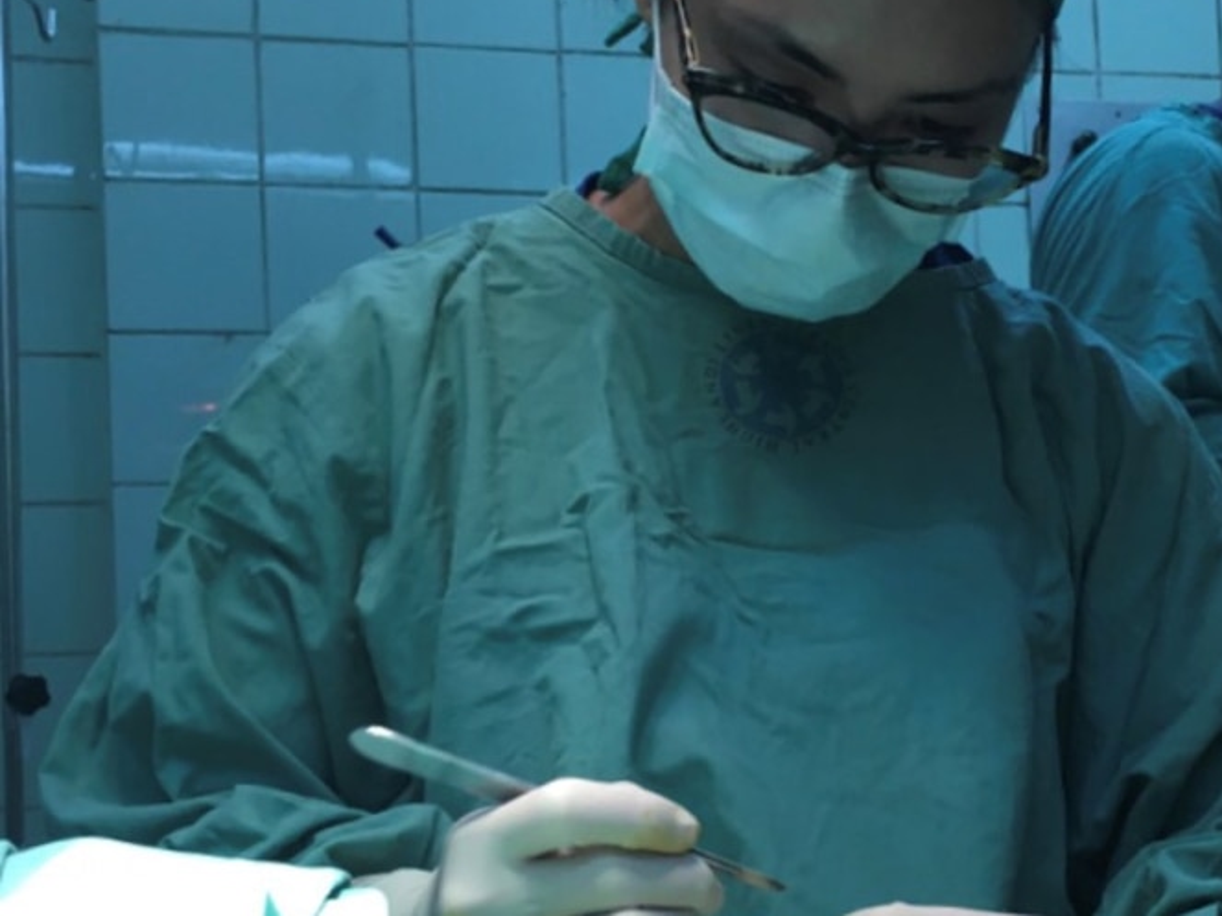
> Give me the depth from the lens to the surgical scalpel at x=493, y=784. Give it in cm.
That's 95.8 centimetres.
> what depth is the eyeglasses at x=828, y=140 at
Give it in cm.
115.9 centimetres or so.
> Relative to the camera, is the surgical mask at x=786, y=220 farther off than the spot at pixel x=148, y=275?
nope
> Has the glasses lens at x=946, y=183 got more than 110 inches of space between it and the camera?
nope
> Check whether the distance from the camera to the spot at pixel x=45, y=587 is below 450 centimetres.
yep
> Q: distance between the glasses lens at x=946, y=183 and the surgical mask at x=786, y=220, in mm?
approx 68 millimetres
